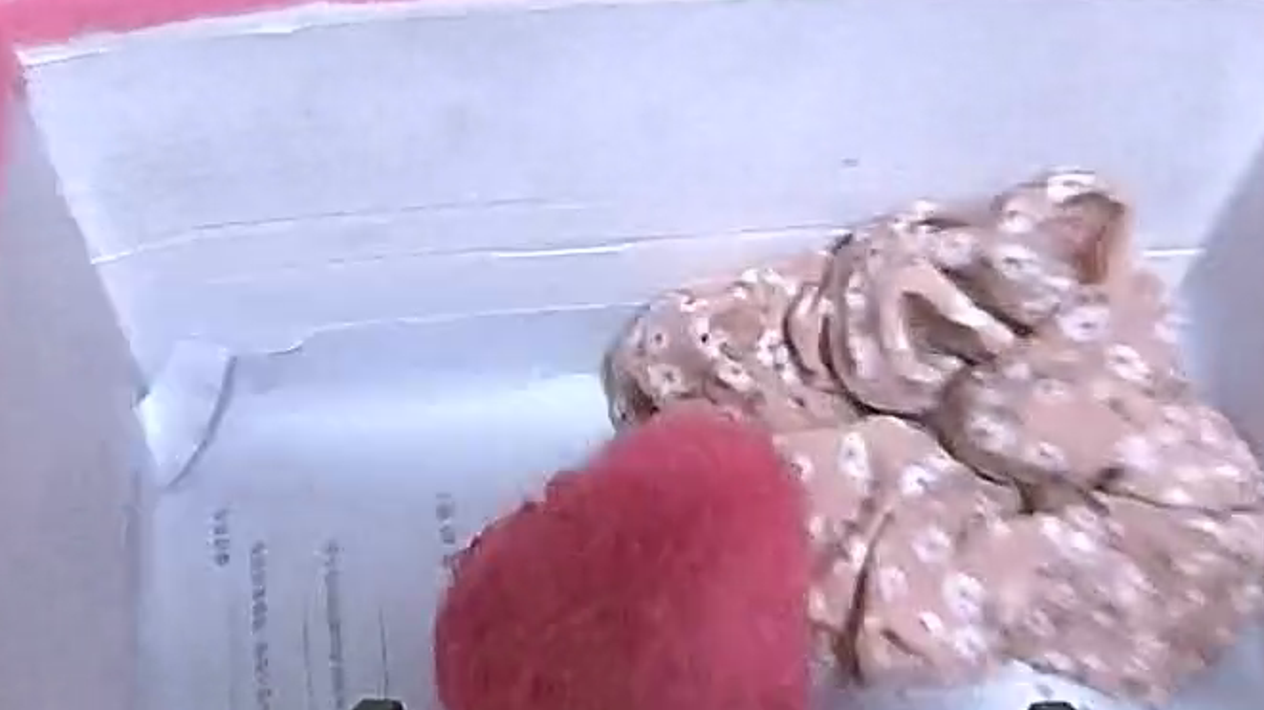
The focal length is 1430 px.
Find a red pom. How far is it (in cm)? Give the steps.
Position in the image: (622, 636)
Edge pixels: (440, 609), (806, 609)
Size in the image = 806 − 440 = 366 px
Physical size ≈ 5.6 cm
Depth = focal length × physical size / size in the image = 1430 × 5.6 / 366 = 21.9 cm
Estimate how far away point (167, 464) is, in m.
0.246
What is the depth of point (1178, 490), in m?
0.225
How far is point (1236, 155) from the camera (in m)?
0.226
